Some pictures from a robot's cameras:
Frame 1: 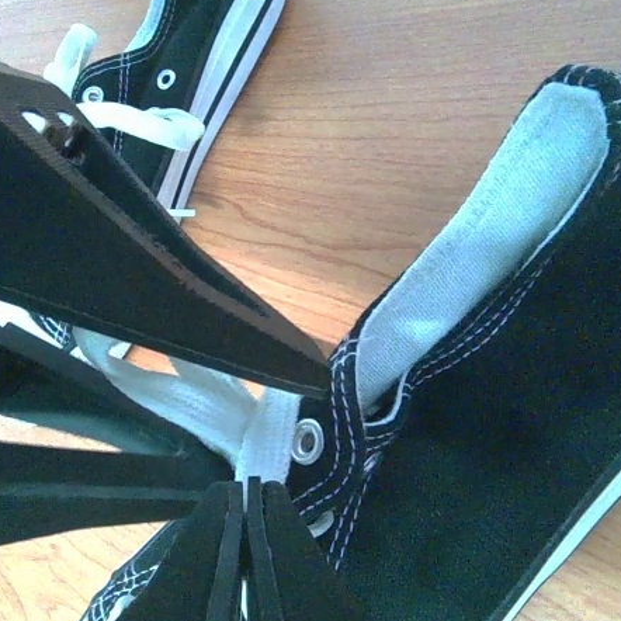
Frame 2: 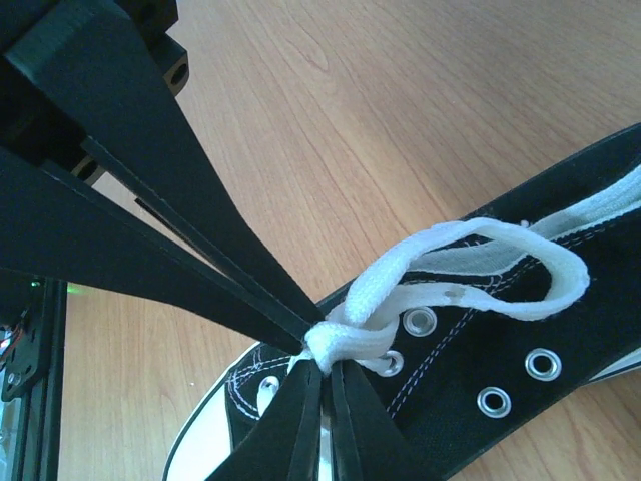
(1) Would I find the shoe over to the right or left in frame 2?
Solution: Right
